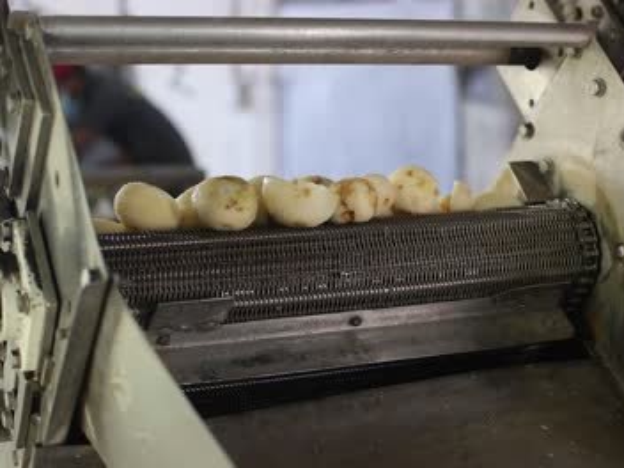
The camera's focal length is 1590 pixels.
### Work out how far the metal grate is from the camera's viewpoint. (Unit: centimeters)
Somewhere near 169 cm.

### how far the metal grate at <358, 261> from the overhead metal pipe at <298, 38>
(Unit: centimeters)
I'd say 25 cm.

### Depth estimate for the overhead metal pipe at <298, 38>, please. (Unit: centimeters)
It's about 171 cm away.

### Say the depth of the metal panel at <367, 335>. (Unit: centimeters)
Looks like 173 cm.

